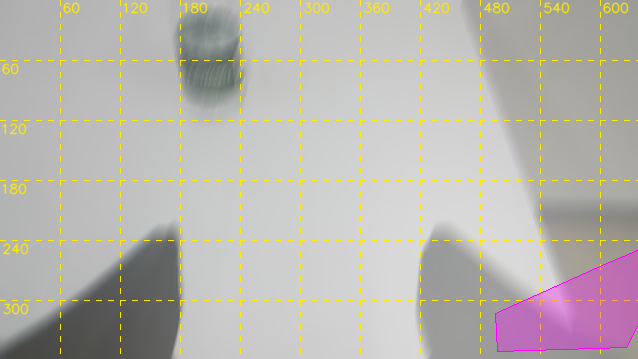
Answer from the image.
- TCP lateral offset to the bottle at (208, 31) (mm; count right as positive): -68
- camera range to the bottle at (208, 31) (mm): 432
